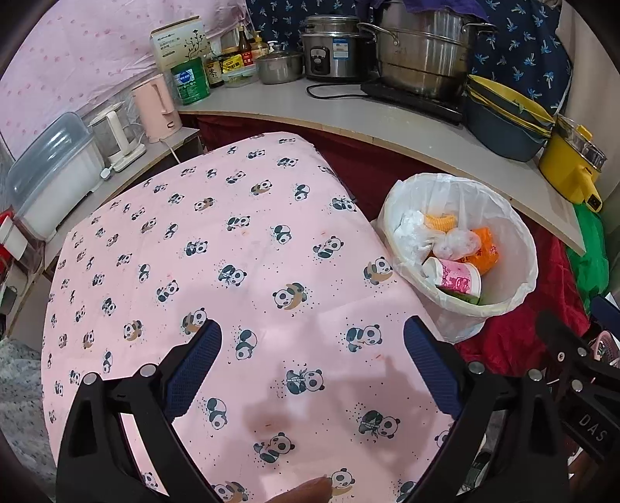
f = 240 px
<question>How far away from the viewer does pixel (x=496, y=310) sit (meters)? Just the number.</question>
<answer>0.201</answer>
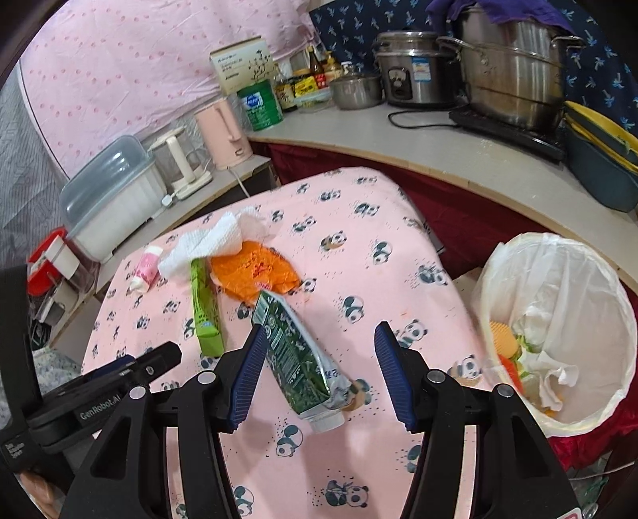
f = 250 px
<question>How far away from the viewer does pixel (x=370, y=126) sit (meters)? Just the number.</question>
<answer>0.543</answer>
